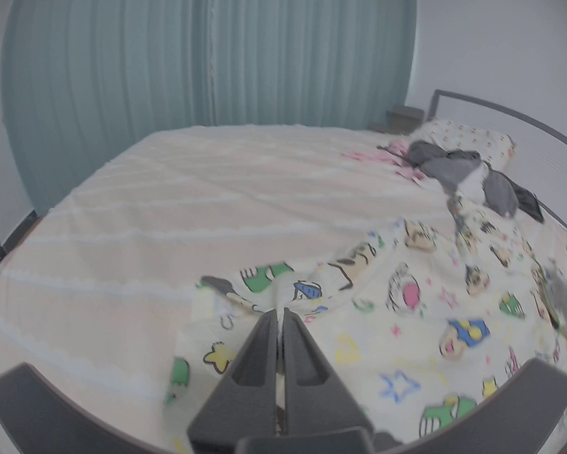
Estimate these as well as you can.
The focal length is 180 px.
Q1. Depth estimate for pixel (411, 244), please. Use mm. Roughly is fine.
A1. 167 mm.

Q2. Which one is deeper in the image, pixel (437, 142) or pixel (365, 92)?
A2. Pixel (365, 92).

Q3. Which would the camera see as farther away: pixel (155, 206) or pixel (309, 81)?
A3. Pixel (309, 81).

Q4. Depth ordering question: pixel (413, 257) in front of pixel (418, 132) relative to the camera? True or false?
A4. True.

